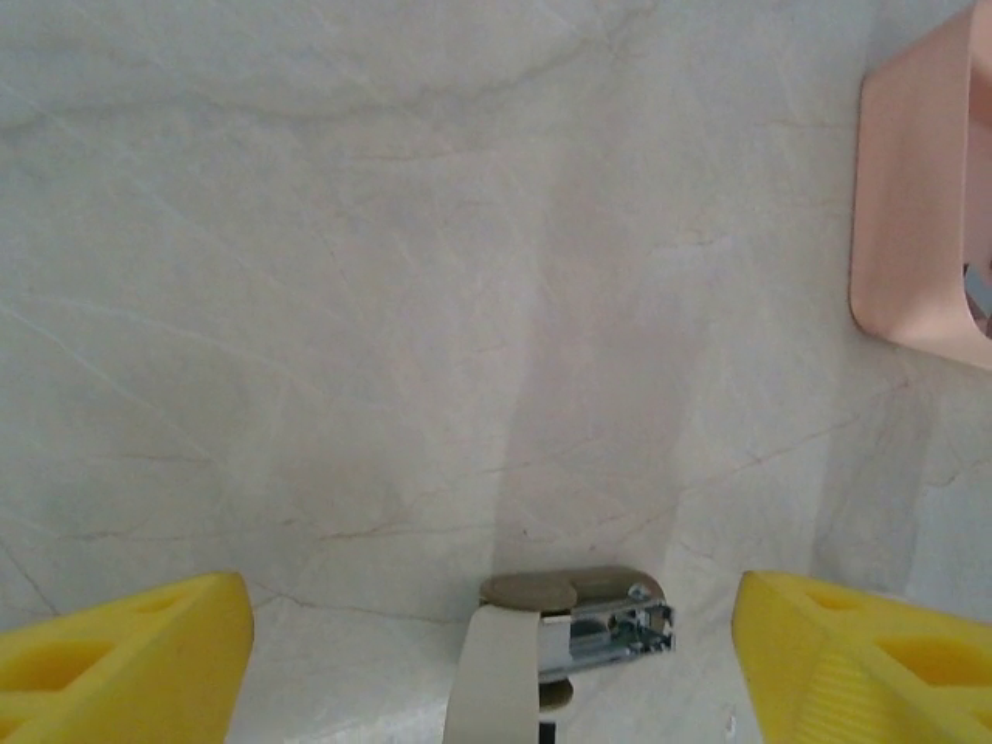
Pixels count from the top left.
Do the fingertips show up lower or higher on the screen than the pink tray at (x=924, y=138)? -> Lower
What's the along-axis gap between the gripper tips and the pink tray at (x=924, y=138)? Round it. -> Roughly 7 inches
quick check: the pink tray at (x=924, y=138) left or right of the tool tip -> Right
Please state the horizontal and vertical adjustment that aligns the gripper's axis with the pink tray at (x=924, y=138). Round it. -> Right: 6 inches; up: 2 inches
